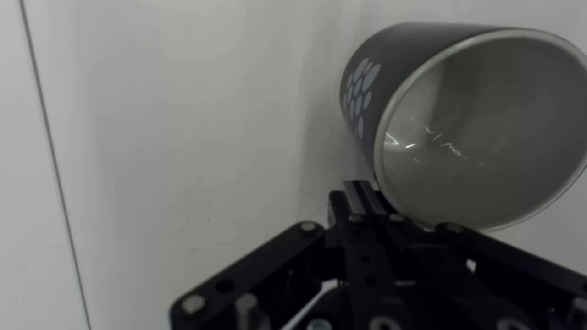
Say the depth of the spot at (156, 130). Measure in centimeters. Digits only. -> 22.8
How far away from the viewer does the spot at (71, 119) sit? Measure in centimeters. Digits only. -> 22.5
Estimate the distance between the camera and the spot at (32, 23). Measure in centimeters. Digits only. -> 20.1
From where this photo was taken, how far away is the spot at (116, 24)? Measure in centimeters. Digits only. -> 20.1
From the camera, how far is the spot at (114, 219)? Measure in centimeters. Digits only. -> 25.7
